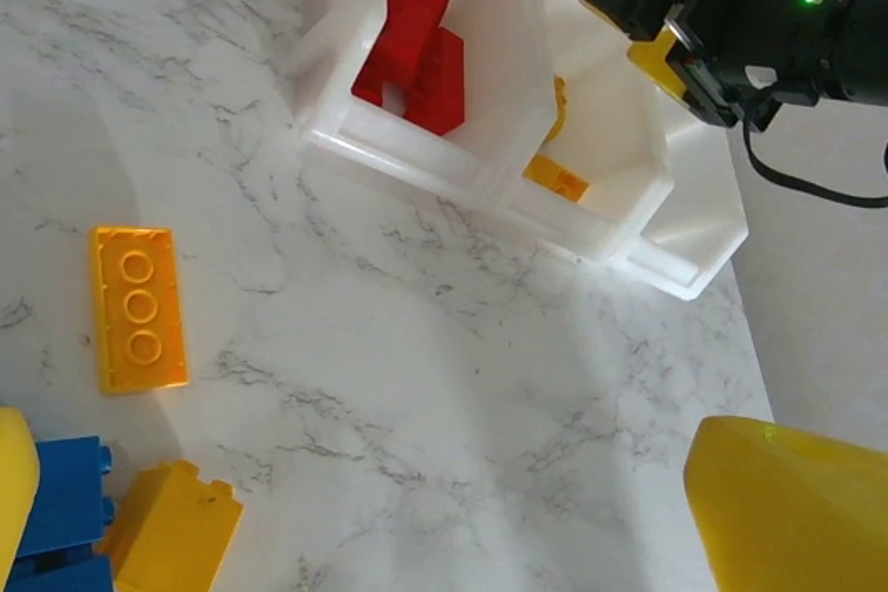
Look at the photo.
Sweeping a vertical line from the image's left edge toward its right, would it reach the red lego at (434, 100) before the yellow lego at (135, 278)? no
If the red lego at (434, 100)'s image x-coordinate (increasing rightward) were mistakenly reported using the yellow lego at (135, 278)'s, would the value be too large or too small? too small
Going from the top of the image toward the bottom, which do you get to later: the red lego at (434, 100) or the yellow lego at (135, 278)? the yellow lego
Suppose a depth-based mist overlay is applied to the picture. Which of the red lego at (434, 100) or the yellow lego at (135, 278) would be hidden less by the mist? the yellow lego
